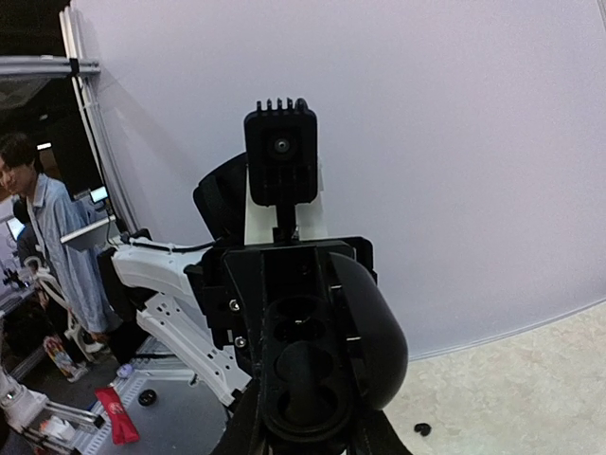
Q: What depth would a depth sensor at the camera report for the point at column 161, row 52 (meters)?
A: Roughly 0.490 metres.
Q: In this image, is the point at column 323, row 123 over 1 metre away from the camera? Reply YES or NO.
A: NO.
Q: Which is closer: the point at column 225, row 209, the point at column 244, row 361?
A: The point at column 244, row 361.
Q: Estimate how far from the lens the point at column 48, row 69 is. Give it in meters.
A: Roughly 0.393 metres.
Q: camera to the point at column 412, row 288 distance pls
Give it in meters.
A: Roughly 0.567 metres.
